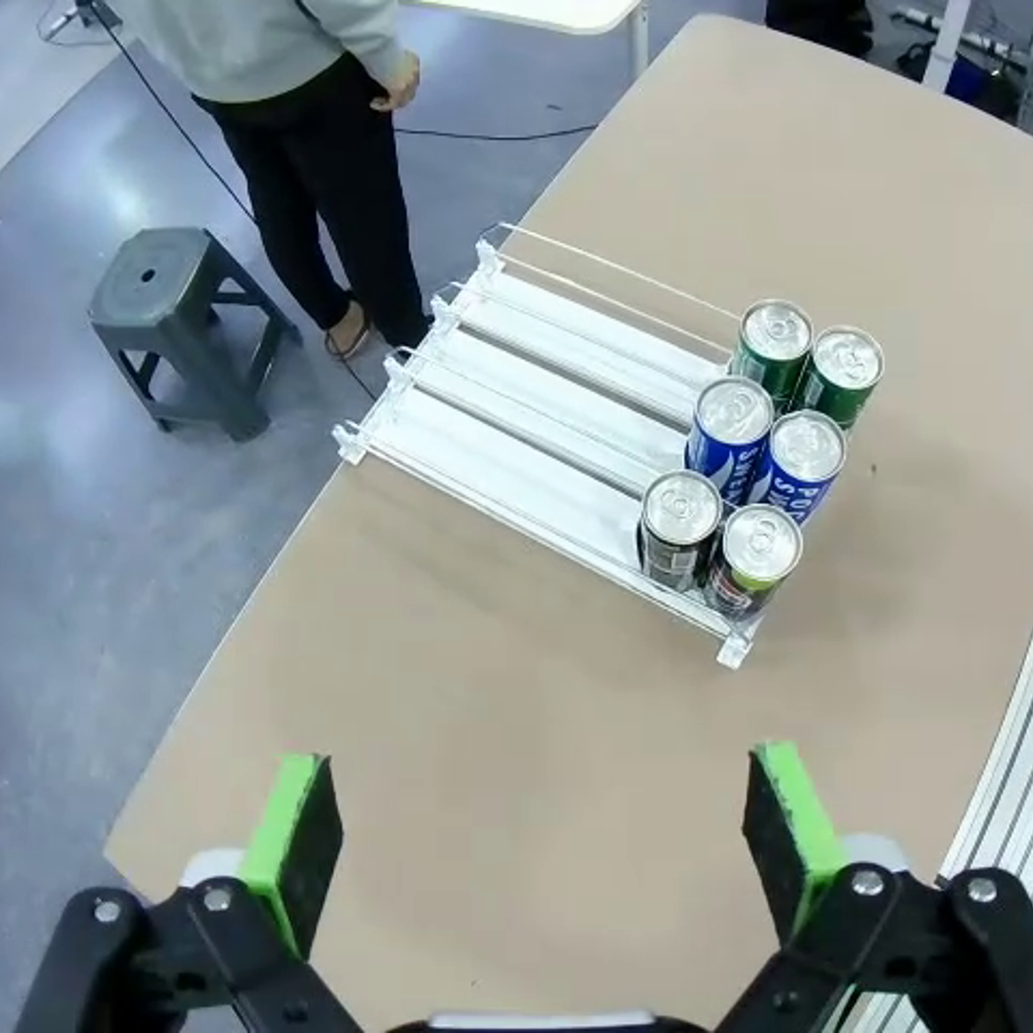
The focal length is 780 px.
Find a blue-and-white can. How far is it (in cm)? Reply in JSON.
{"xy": [734, 414], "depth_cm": 49.1}
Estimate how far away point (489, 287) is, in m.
0.710
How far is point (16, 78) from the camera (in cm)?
255.6
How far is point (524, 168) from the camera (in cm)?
196.3
